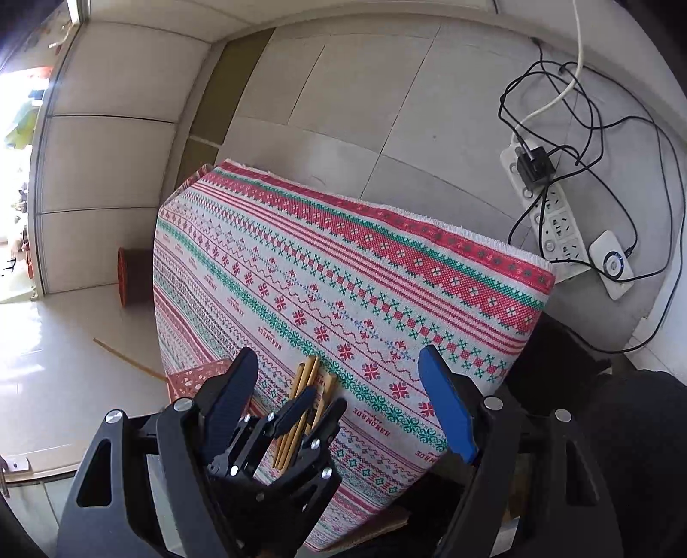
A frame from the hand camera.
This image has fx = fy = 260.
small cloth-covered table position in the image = (430, 266)
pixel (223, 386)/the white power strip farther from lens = white power strip
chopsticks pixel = (307, 378)
